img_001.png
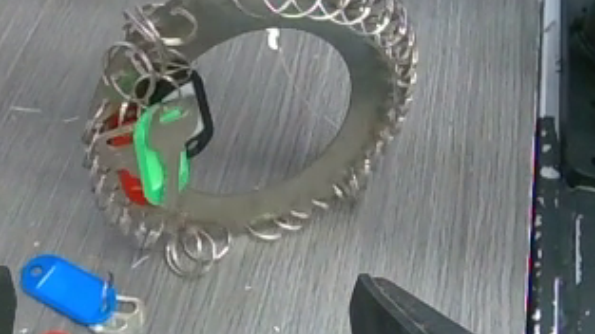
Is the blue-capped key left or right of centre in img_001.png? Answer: left
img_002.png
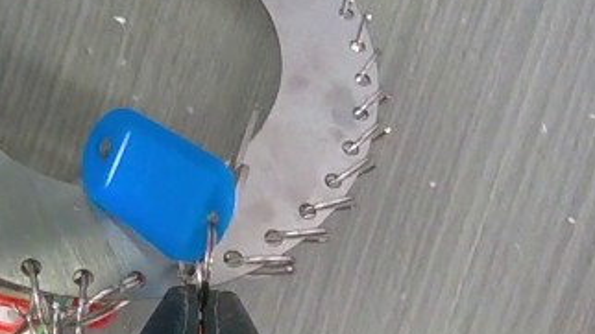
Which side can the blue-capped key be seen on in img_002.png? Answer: left
